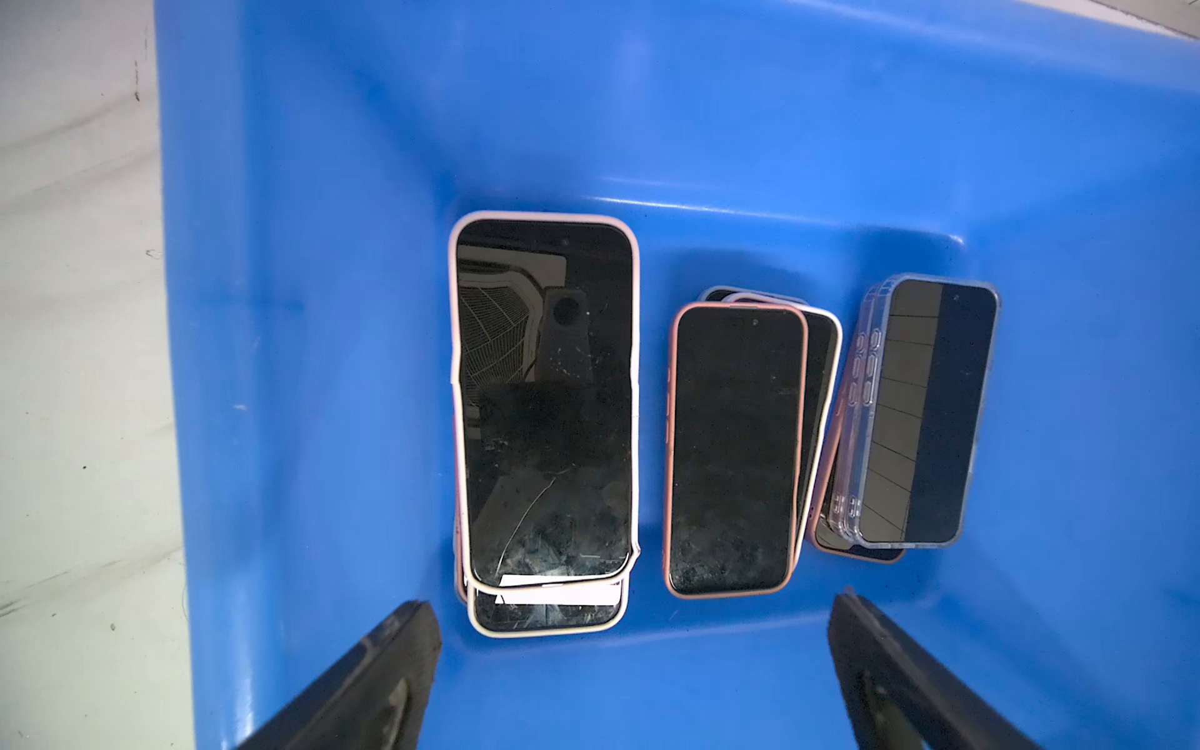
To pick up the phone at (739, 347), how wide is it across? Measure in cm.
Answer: It's about 7.4 cm across.
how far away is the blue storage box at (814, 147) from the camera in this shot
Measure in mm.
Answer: I'd say 180 mm.
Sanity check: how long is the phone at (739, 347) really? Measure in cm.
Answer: It measures roughly 14.9 cm.
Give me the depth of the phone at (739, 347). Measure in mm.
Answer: Maybe 216 mm.
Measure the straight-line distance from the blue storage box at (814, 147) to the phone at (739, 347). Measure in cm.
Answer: Approximately 8.9 cm.
